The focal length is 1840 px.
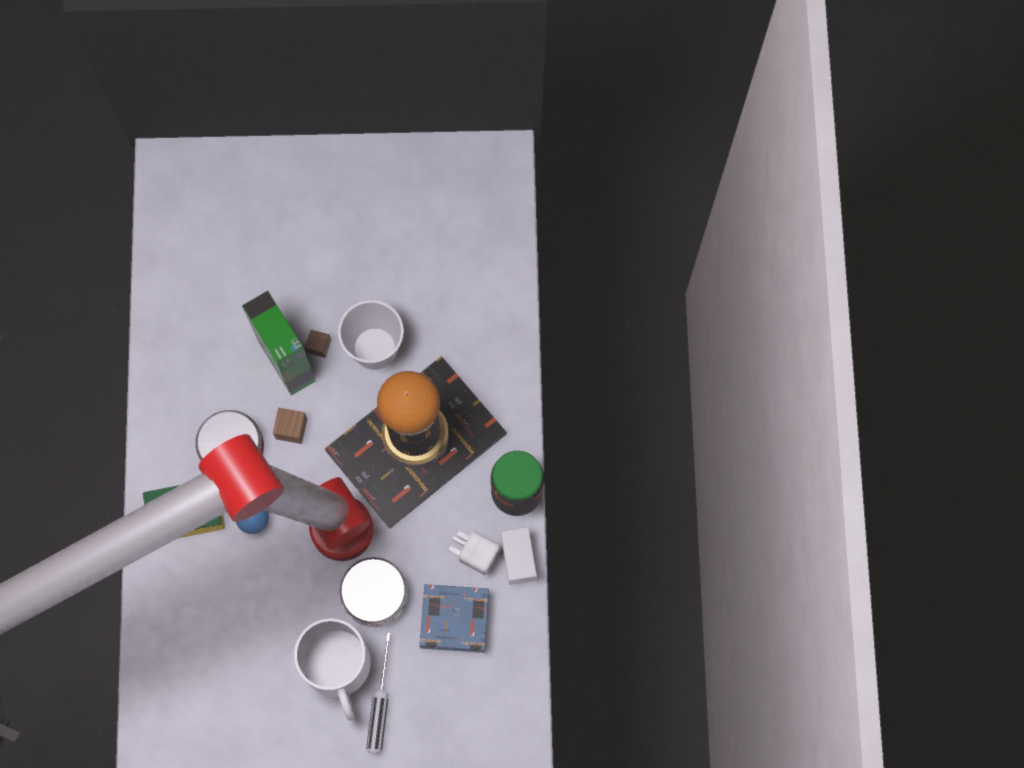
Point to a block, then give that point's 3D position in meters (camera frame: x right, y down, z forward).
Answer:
(290, 425), at (-0.284, 0.053, 2.361)

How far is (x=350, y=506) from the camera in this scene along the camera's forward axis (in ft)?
7.309

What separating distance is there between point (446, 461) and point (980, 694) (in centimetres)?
122.4

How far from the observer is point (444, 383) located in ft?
7.870

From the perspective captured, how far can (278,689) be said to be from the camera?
2308 millimetres

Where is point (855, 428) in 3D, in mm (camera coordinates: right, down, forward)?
(349, 45, 1869)

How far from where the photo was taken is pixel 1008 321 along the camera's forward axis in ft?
10.774

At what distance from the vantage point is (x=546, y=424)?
3.231 m

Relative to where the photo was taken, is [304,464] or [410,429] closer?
[410,429]

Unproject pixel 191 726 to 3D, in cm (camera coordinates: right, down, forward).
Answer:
(-40.0, 42.8, 229.6)

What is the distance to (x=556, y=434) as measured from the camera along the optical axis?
322.6 cm

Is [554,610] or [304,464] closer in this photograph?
[304,464]

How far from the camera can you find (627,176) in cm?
335.3

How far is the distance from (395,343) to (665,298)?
98.5cm

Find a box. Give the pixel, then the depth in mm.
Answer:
(279, 342), 2255 mm

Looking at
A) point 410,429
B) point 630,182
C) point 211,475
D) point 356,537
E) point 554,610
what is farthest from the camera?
point 630,182

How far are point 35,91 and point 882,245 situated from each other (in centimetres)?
157.6

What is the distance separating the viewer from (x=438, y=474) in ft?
7.766

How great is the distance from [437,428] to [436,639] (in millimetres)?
264
